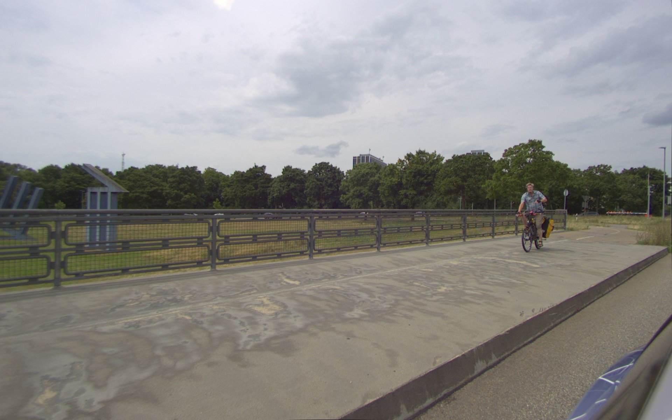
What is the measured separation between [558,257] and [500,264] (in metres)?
2.29

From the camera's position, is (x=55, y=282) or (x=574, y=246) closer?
(x=574, y=246)

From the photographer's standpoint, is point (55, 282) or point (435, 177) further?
point (435, 177)

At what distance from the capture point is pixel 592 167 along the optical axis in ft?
256

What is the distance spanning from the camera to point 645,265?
858cm

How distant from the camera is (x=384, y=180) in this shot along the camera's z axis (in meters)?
65.9

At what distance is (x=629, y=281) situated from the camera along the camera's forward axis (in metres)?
7.04

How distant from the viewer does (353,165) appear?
255 feet

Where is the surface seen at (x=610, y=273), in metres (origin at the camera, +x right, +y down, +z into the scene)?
(5.47, 1.27, 6.80)

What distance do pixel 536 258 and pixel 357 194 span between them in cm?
6430

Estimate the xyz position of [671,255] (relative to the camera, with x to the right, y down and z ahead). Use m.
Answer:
(10.79, 1.50, 11.03)

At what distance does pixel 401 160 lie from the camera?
64.8m

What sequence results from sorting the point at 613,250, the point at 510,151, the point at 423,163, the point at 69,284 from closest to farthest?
1. the point at 613,250
2. the point at 69,284
3. the point at 510,151
4. the point at 423,163

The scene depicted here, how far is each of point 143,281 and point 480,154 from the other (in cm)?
4877

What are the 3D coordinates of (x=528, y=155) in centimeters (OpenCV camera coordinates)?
(2460, -607, 4336)

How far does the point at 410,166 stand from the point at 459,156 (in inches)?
372

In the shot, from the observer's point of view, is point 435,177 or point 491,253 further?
point 435,177

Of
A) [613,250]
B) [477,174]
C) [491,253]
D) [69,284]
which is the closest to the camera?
[491,253]

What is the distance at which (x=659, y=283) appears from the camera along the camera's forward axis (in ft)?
22.7

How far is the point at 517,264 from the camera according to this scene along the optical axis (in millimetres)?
7521

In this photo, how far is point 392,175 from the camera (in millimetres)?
66010

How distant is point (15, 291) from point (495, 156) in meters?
62.1

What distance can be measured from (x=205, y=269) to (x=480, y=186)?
4681cm
